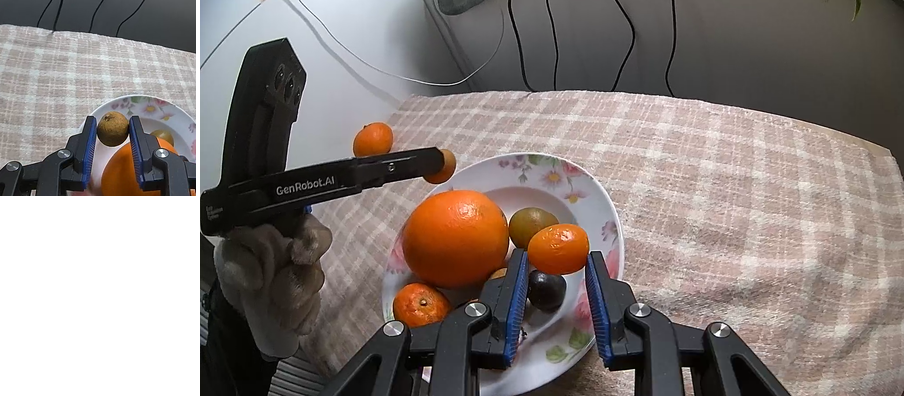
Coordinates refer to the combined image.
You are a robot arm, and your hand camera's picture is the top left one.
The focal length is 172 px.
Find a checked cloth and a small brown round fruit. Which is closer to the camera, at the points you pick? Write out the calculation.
Checked cloth: pixel (19, 73), depth: about 19.4 cm
Small brown round fruit: pixel (112, 128), depth: about 11.7 cm
Comparison: 11.7 < 19.4
Closer: small brown round fruit
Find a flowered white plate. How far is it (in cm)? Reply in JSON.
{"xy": [182, 114], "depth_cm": 20.5}
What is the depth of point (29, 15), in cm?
36.4
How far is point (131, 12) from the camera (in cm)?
41.5
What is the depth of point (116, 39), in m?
0.303
